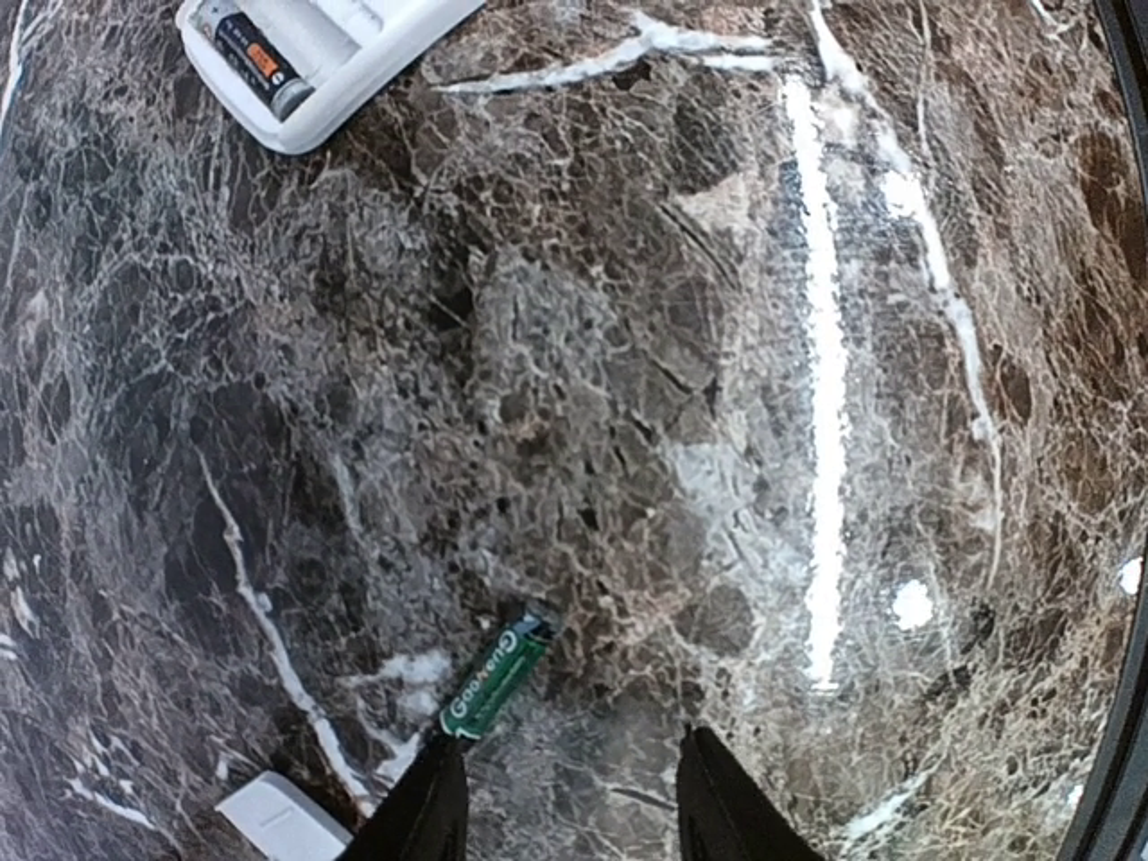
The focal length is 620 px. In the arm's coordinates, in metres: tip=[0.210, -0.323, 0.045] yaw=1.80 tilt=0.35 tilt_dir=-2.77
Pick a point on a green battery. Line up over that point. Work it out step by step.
Green battery: at (524, 641)
Going straight down, the gripper lands at: (580, 674)
Error right in the picture ≈ -0.010 m
Error up in the picture ≈ 0.011 m
Picture right, in the arm's axes = (cos(yaw), sin(yaw)) = (cos(1.80), sin(1.80)) = (-0.227, 0.974)
Picture up, in the arm's axes = (-sin(yaw), cos(yaw)) = (-0.974, -0.227)
Move = error right × picture right + error up × picture up = -0.010 × (-0.227, 0.974) + 0.011 × (-0.974, -0.227) = (-0.008, -0.012) m
Target = tip + move = (0.210, -0.323) + (-0.008, -0.012) = (0.202, -0.335) m
Distance to move = √((-0.008)² + (-0.012)²) = 0.014 m
Lined up before the move (within 0.02 m)? 0.014 < 0.02, so yes
